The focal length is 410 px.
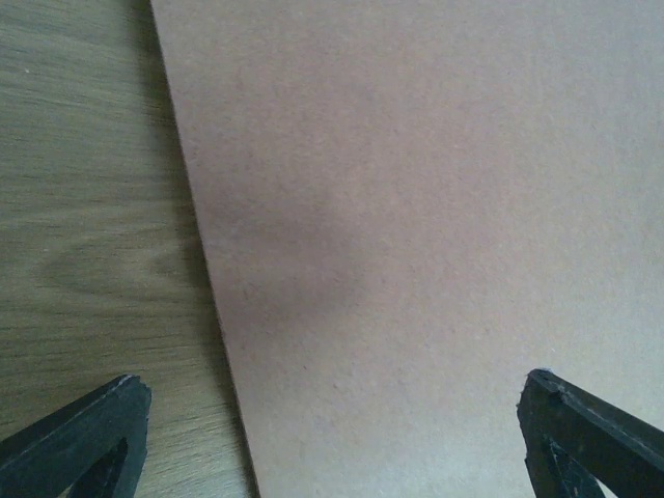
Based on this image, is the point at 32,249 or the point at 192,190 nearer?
the point at 32,249

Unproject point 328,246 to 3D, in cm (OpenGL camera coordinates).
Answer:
(-0.1, 0.2, -13.5)

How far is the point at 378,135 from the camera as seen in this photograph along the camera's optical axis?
0.150 meters

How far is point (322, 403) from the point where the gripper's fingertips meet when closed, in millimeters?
36

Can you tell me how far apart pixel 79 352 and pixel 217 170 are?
2.33 inches

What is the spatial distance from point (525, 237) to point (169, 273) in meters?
0.157

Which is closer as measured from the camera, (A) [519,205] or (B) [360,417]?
(B) [360,417]

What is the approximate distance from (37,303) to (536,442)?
114mm

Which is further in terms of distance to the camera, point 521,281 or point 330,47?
point 521,281

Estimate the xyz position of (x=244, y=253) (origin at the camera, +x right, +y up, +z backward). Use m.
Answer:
(-0.025, 0.000, -0.120)

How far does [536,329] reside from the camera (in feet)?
0.610

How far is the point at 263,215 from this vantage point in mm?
125

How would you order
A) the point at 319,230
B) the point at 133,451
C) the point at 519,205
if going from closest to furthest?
1. the point at 133,451
2. the point at 319,230
3. the point at 519,205

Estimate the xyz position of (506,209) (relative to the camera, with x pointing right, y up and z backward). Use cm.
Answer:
(8.0, 2.0, -18.4)

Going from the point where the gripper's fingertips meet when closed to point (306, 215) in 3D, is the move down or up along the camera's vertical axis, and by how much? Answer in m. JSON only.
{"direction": "up", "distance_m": 0.046}

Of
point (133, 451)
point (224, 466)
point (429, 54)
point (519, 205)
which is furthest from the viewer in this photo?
point (519, 205)

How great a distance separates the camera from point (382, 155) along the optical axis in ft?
0.493

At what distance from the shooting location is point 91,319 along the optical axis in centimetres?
9.7

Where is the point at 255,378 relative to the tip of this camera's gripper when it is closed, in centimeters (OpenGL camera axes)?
(-2.2, -0.2, -2.3)

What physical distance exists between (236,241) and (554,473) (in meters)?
0.095

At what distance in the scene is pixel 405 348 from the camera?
0.147m

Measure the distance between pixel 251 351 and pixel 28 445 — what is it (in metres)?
0.061

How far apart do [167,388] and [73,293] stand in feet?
0.108

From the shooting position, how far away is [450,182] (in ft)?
0.549

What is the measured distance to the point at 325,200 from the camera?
136 mm

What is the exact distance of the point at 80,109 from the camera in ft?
0.331

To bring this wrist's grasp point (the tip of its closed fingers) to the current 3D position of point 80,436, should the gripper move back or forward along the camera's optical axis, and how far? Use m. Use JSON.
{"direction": "back", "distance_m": 0.024}
